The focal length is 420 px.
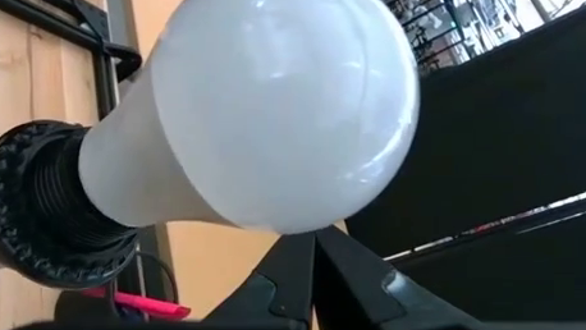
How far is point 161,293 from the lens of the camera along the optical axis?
0.527 m

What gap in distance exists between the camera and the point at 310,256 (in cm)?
8.1

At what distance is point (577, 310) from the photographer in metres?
0.960

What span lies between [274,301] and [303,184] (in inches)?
1.10

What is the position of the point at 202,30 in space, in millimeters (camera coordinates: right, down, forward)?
(-19, -28, 83)

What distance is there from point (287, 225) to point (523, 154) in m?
1.180

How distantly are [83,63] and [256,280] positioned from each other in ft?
2.080

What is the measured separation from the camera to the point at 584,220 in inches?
39.60

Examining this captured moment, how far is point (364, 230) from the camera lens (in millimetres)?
1244

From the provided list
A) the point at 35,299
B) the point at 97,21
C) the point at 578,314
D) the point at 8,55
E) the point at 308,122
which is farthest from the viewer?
the point at 578,314

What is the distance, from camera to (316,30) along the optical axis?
8.1 cm

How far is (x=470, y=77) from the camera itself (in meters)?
1.224

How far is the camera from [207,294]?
61.7 cm

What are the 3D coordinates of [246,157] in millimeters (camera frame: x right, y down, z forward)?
(-10, -1, 83)

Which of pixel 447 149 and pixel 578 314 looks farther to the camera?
pixel 447 149

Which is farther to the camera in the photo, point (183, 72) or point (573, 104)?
point (573, 104)

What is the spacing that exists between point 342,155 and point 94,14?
2.217 feet

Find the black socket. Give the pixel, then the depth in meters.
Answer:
[50,204], 0.124 meters
